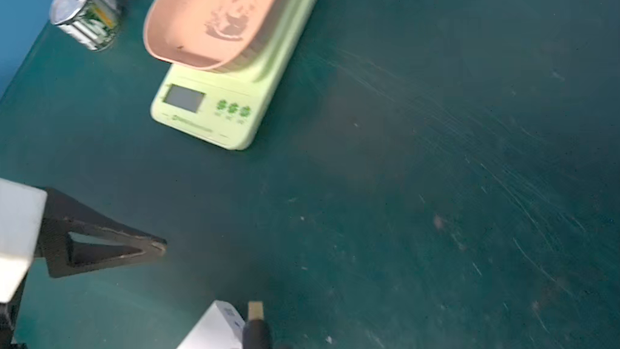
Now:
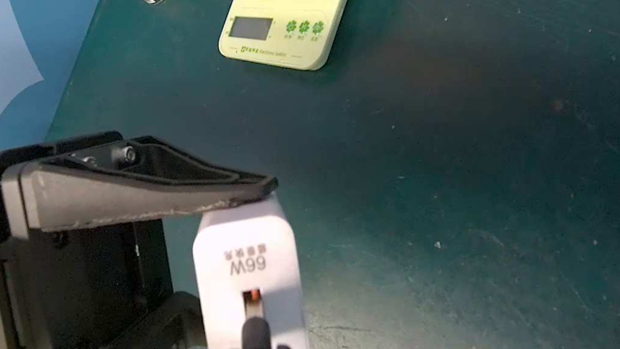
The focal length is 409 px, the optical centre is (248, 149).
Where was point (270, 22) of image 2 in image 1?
[202, 97]
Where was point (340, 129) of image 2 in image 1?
[255, 212]
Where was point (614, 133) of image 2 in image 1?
[478, 255]
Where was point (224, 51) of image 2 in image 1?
[156, 116]
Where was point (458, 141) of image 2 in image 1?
[355, 242]
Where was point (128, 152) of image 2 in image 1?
moved
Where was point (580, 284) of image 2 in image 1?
out of view
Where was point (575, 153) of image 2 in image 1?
[447, 268]
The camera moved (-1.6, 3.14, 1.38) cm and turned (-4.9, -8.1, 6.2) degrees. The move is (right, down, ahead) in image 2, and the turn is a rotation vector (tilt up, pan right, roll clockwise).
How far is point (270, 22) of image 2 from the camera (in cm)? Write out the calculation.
In image 1: (202, 97)
Lens distortion: small, but non-square pixels can throw off triangulation
Depth by eye ~ 39.3 cm
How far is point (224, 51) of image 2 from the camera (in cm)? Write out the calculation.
In image 1: (156, 116)
Lens distortion: small, but non-square pixels can throw off triangulation
Depth by eye ~ 42.5 cm
